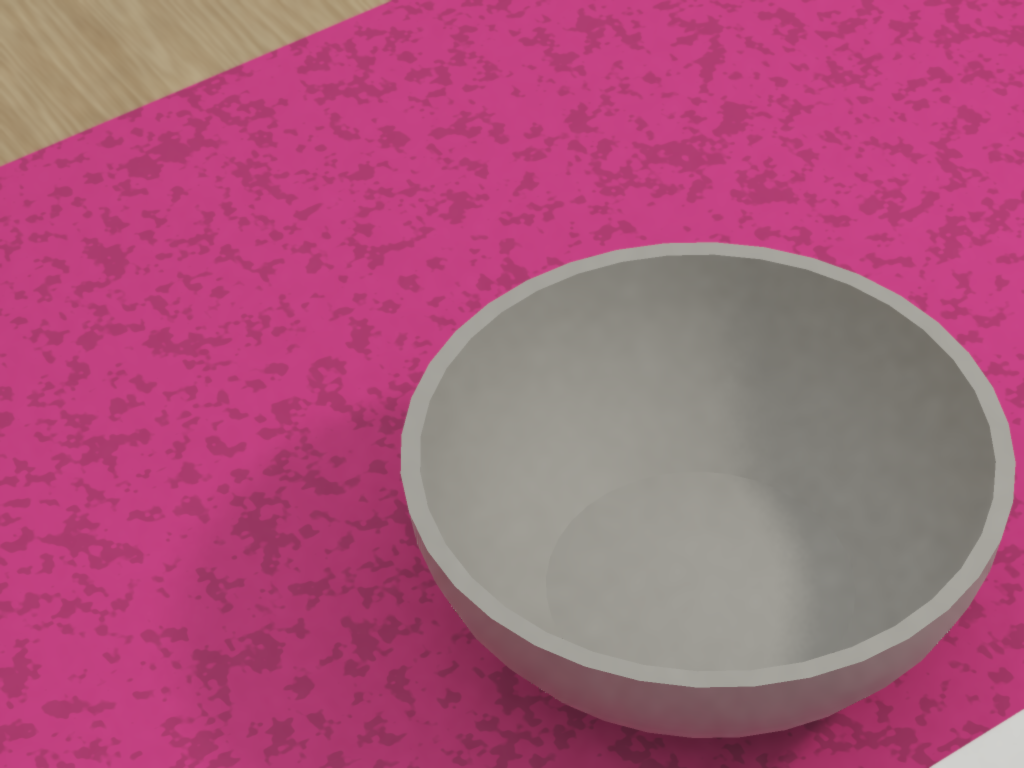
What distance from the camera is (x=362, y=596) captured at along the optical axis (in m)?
0.486

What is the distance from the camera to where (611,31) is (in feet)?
1.935

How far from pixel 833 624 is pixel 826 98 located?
13.7cm

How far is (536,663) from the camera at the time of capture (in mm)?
436

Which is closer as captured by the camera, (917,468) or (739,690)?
(739,690)

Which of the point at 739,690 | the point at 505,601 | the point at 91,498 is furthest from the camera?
the point at 91,498

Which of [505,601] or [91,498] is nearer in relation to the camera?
[505,601]

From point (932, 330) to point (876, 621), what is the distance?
0.048 meters

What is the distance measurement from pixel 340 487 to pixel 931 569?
0.334 ft

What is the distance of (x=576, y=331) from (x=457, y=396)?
27mm

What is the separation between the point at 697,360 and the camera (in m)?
0.500

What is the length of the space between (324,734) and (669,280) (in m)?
0.095

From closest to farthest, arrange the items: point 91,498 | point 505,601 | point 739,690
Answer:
point 739,690
point 505,601
point 91,498

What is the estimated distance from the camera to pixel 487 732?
466 millimetres

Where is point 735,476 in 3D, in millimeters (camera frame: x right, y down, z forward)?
(37, 16, 499)

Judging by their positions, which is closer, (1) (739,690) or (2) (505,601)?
(1) (739,690)

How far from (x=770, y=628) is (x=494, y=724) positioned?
47 millimetres

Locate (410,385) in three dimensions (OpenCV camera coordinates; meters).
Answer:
(-0.018, 0.000, 0.521)

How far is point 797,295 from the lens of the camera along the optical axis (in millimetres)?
491

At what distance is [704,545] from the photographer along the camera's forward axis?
1.600 feet

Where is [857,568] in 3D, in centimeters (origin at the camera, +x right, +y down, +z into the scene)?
(5.6, 3.0, 48.3)

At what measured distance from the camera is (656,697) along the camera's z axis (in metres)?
0.430

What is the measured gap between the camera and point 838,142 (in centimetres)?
56.5
